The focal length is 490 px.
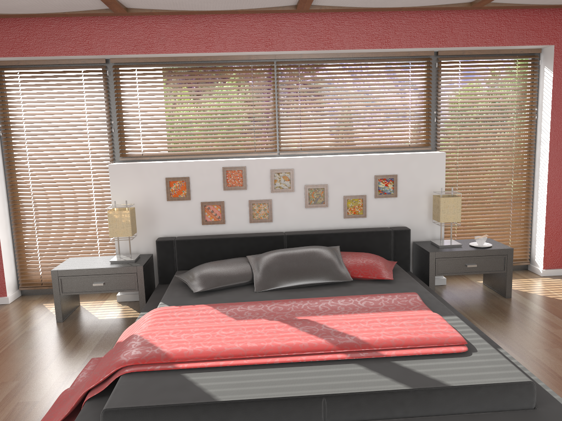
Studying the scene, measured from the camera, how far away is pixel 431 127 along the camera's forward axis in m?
4.53

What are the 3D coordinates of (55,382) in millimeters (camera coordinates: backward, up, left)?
(-2864, -1013, 1329)

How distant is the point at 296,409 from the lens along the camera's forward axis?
80.4 inches

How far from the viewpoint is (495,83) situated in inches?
178

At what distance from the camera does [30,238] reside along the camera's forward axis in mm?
4398

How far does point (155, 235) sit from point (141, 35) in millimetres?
1682

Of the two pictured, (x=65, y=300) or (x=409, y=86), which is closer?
(x=65, y=300)

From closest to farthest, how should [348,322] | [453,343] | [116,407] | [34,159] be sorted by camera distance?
[116,407], [453,343], [348,322], [34,159]

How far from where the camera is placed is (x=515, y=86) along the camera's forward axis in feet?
14.9

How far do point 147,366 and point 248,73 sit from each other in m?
2.88

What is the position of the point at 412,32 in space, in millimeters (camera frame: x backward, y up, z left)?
(-4180, 1534, -1129)

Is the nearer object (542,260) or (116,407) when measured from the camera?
(116,407)

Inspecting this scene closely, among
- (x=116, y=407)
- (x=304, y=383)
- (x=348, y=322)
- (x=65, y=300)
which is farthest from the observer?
(x=65, y=300)

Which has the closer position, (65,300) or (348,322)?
(348,322)

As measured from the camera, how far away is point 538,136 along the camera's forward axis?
458cm

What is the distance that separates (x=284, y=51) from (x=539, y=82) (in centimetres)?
240

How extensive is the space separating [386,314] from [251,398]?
3.54ft

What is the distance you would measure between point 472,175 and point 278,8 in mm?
2362

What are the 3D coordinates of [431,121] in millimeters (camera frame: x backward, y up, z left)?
(-4519, 828, -1394)

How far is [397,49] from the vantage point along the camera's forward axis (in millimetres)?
4215

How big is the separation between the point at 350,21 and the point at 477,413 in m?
3.22

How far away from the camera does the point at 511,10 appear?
4.21 meters

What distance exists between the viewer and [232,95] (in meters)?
4.34
